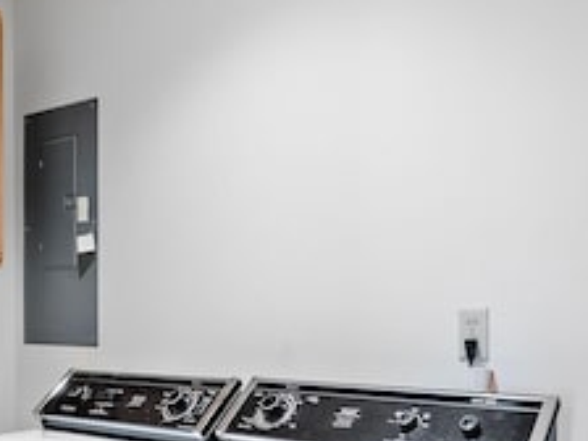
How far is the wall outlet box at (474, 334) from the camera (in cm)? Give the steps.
Opposite edges: (473, 308), (475, 368)
Physical span ≈ 13.3 cm
Span in pixels = √((475 - 473)² + (368 - 308)²) = 60 px
Focal length ≈ 780 px
Distance from the camera = focal length · physical span / span in pixels = 780 · 13.3 / 60 = 172.9 cm
